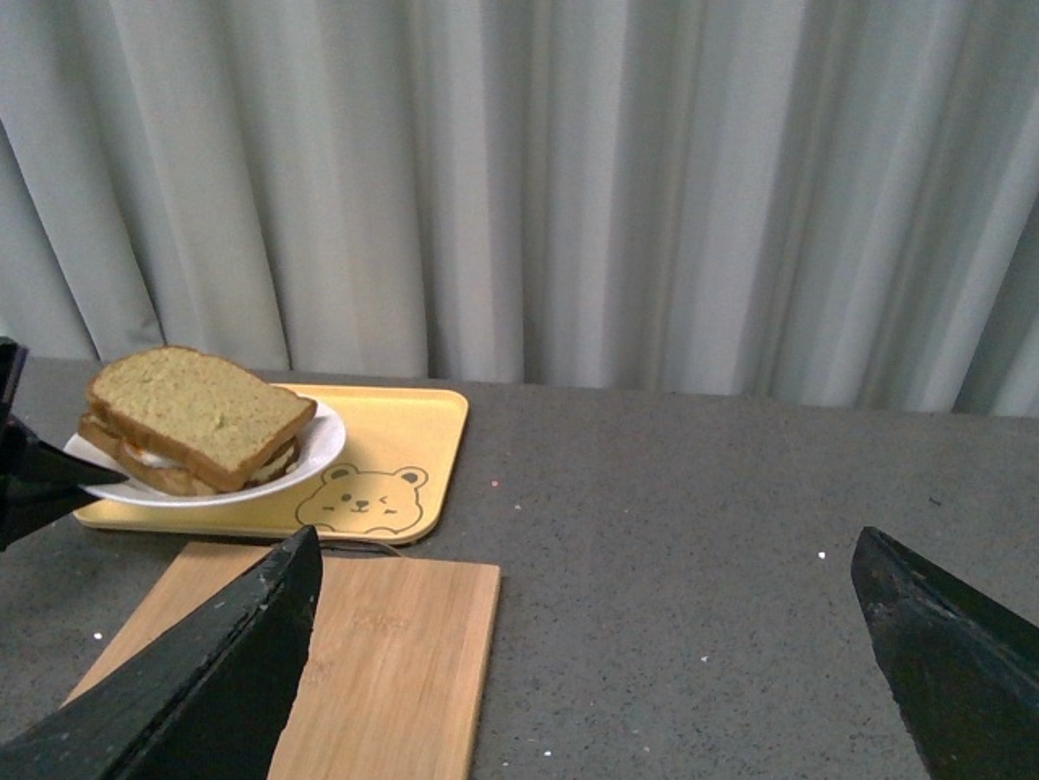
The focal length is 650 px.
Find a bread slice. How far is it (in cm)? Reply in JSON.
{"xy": [182, 405], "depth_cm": 49.1}
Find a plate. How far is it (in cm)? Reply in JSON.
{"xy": [322, 437], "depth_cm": 53.0}
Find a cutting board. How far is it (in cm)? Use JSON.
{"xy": [392, 686], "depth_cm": 37.3}
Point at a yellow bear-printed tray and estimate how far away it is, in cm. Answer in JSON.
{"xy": [380, 491], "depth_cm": 56.3}
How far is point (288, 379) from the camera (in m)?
0.741
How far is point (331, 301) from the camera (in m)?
0.706
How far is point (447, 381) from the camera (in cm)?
75.6
